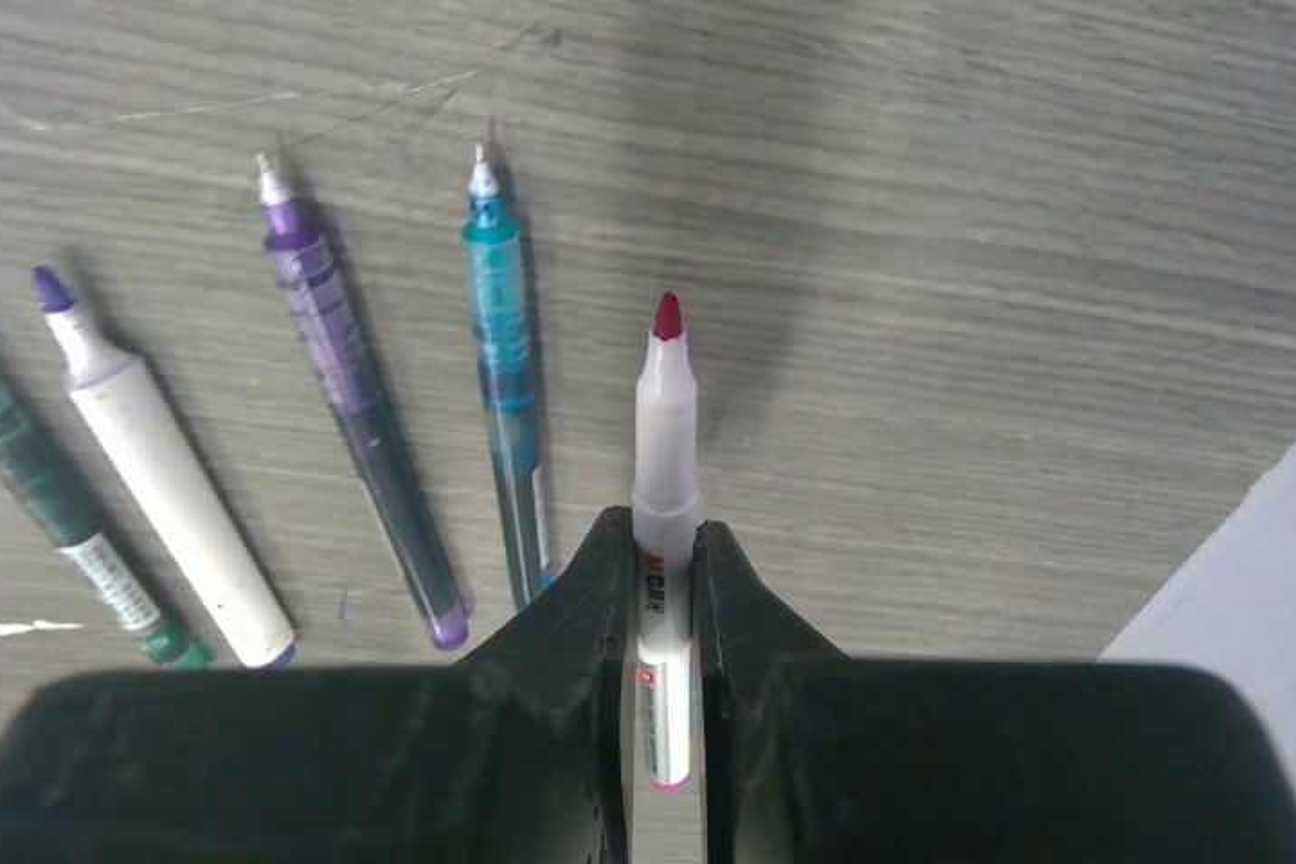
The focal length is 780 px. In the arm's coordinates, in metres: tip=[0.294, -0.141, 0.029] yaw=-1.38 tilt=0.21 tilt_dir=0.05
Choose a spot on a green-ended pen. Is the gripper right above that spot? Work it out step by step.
Green-ended pen: at (17, 449)
Going straight down, the gripper lands at: (666, 468)
Gap right in the image ~ -0.127 m
Gap up in the image ~ 0.012 m
Image right, in the arm's axes = (cos(yaw), sin(yaw)) = (cos(-1.38), sin(-1.38)) = (0.190, -0.982)
Image up, in the arm's axes = (-sin(yaw), cos(yaw)) = (0.982, 0.190)
Move = gap right * image right + gap up * image up = -0.127 * (0.190, -0.982) + 0.012 * (0.982, 0.190) = (-0.012, 0.127) m
Goal = tip + move = (0.294, -0.141) + (-0.012, 0.127) = (0.282, -0.014) m
Distance to move = sqrt((-0.012)**2 + 0.127**2) = 0.128 m
Lined up (within 0.02 m)? 0.128 >= 0.02, so no
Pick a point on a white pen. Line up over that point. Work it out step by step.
White pen: at (663, 499)
Going straight down, the gripper lands at: (666, 468)
Gap right in the image ~ 0.000 m
Gap up in the image ~ 0.025 m, ignoring height (the point only appears below the landing spot because of the viewpoint)
Image right, in the arm's axes = (cos(yaw), sin(yaw)) = (cos(-1.38), sin(-1.38)) = (0.190, -0.982)
Image up, in the arm's axes = (-sin(yaw), cos(yaw)) = (0.982, 0.190)
Move = gap right * image right + gap up * image up = 0.000 * (0.190, -0.982) + 0.025 * (0.982, 0.190) = (0.025, 0.005) m
Goal = tip + move = (0.294, -0.141) + (0.025, 0.005) = (0.319, -0.136) m
Distance to move = sqrt(0.025**2 + 0.005**2) = 0.025 m
Lined up before moving (within 0.02 m)? 0.025 >= 0.02, so no
